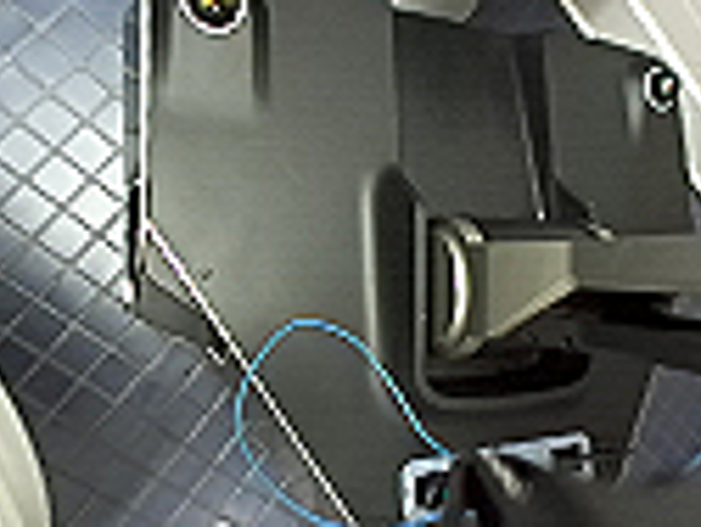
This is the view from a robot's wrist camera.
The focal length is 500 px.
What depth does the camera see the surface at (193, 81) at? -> Roughly 43.8cm.
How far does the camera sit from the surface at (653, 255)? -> Around 26.3cm.
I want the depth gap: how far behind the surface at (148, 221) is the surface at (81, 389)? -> 24.9cm behind.
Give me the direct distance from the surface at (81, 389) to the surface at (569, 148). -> Somewhere around 67.4cm.
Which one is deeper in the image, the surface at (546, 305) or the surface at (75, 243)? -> I'd go with the surface at (75, 243).
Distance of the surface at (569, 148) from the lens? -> The camera is 57.8cm from the surface at (569, 148).
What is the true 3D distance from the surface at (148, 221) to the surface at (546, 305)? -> The distance is about 31.0cm.
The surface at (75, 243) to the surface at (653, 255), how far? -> approx 64.8cm
